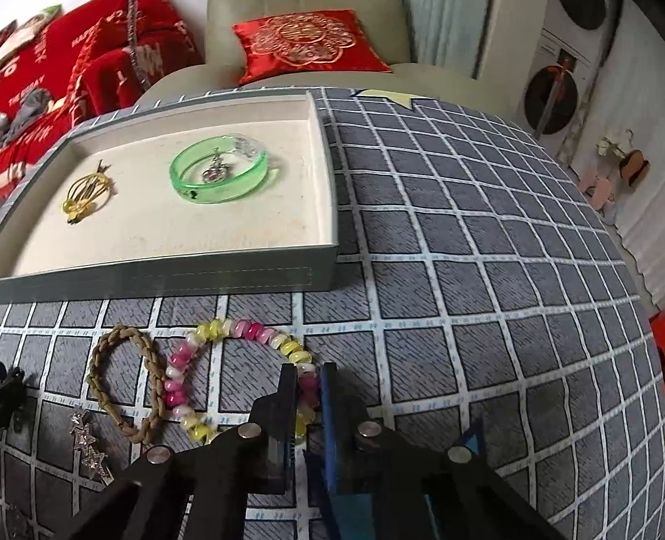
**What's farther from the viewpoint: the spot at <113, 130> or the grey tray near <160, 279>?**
The more distant is the spot at <113, 130>.

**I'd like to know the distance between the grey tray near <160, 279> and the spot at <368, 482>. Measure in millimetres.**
Roughly 127 mm.

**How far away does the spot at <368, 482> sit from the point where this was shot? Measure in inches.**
Depth: 2.4 in.

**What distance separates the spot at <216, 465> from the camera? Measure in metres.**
It's roughly 0.056 m from the lens.

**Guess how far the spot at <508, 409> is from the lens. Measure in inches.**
Its depth is about 4.8 in.

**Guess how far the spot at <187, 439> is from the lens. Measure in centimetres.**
Depth: 10.3 cm.

